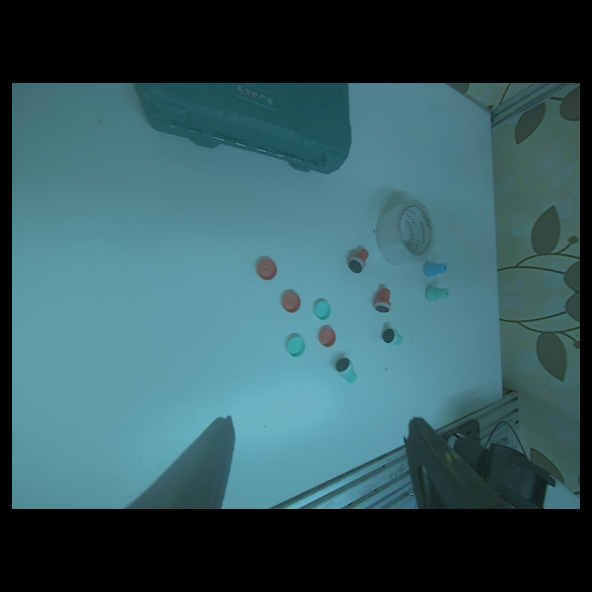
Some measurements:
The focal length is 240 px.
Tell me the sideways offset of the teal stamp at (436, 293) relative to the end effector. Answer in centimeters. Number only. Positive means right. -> +22.3
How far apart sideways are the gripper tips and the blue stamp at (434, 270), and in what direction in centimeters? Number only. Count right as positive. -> +21.9
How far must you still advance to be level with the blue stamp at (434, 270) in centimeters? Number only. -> 36.8
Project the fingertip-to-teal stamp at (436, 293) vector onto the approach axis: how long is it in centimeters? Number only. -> 34.9
